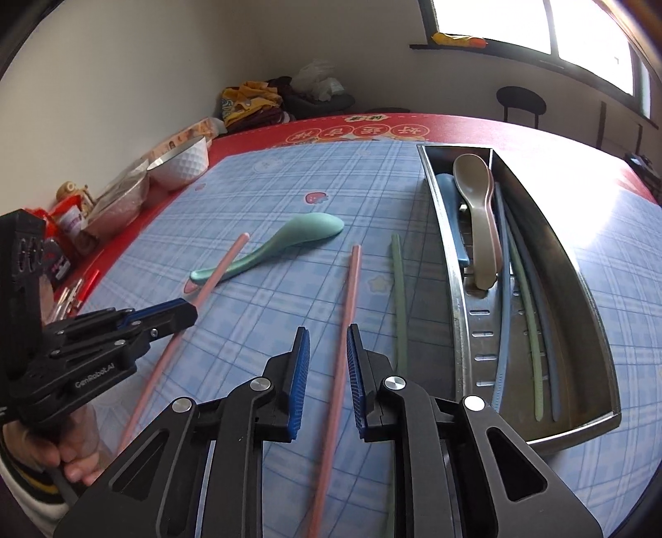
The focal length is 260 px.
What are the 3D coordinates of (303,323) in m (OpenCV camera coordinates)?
(-0.016, 0.033, 0.173)

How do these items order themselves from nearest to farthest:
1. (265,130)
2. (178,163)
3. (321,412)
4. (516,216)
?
(321,412) → (516,216) → (178,163) → (265,130)

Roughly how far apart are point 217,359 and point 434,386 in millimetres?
145

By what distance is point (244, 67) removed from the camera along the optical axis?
0.902 metres

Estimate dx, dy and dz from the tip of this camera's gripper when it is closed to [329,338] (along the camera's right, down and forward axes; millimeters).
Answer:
(1, 4, 31)

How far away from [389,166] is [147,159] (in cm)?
66.1

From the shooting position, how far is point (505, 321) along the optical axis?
0.426 feet

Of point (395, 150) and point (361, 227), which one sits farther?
point (395, 150)

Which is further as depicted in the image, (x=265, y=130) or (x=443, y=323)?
(x=265, y=130)

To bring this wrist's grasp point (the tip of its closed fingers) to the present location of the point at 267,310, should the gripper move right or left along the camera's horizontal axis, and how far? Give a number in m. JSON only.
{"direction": "left", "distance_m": 0.045}

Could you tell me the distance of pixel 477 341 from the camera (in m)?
0.133

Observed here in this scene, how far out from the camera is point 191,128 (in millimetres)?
659

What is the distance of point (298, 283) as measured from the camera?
0.652 ft

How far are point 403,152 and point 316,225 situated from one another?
0.208 metres

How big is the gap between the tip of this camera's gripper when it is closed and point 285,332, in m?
0.050

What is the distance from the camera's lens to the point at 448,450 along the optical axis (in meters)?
0.061

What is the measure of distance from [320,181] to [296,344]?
25.0 cm

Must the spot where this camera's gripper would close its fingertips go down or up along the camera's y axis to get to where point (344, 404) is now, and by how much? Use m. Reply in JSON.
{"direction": "down", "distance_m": 0.035}

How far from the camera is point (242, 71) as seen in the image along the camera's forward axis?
2.966ft

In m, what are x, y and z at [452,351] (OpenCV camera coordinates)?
(0.075, 0.045, 0.134)

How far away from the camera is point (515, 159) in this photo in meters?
0.271

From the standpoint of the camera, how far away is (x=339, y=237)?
225 mm

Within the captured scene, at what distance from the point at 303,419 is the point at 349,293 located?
8.9 centimetres

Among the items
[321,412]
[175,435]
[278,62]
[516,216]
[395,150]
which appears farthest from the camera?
[278,62]

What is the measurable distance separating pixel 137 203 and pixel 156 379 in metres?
0.417

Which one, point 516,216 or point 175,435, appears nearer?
point 175,435

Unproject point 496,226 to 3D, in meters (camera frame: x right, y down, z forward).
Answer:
(0.145, -0.041, 0.181)
